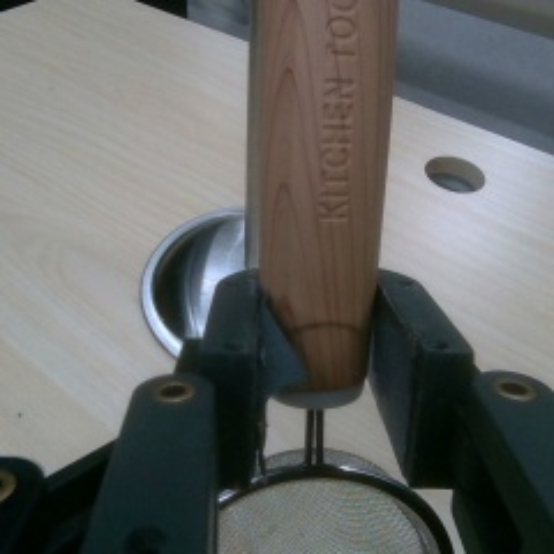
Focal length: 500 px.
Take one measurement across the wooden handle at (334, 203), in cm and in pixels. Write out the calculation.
Real size: about 2.3 cm
Edges: (256, 201), (381, 205)
Size in the image = sqrt((381 - 256)^2 + (205 - 201)^2) = 125 px
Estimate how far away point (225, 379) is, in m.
0.08
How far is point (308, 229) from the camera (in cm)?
9.1
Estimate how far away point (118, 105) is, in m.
0.46
